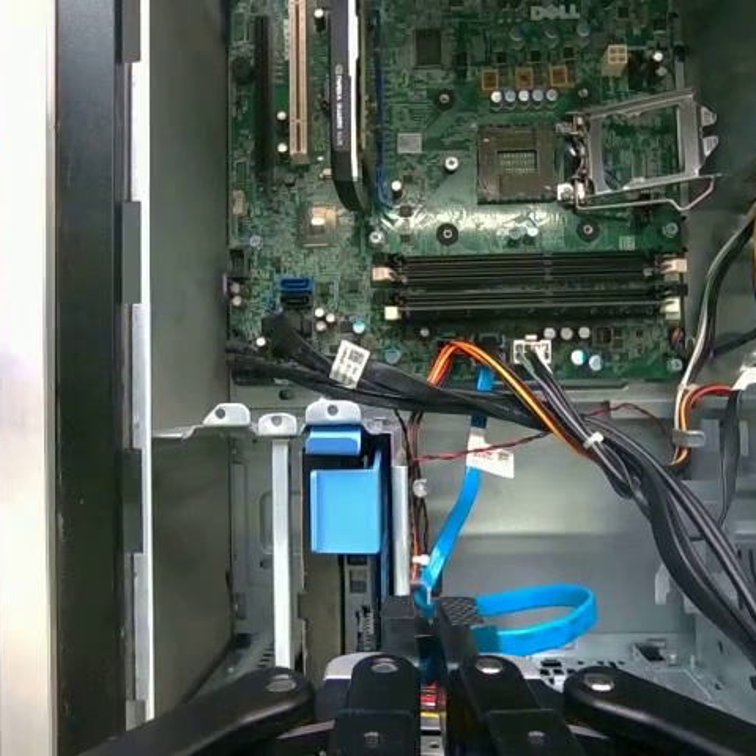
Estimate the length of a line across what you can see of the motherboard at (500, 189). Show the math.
Physical size ≈ 23.7 cm
Edges: (231, 188), (680, 191)
Size in pixels = √((680 − 231)² + (191 − 188)²) = 449 px
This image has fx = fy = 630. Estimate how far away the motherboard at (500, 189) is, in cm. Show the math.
Distance from the camera = focal length × physical size ÷ size in pixels = 630 × 23.7 ÷ 449 = 33.3 cm
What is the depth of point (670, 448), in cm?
32.9
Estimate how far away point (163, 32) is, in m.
0.230
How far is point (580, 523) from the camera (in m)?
0.348
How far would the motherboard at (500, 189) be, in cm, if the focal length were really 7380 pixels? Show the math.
Distance from the camera = focal length × physical size ÷ size in pixels = 7380 × 23.7 ÷ 449 = 389.5 cm
